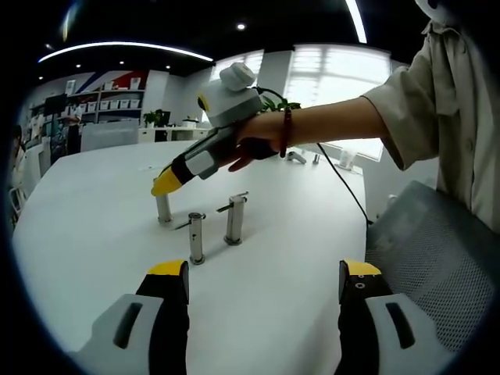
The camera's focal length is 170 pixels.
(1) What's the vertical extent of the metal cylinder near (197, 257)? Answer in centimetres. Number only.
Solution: 6.3
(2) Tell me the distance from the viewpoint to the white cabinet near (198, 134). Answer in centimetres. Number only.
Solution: 310.2
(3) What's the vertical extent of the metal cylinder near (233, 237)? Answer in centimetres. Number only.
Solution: 6.5
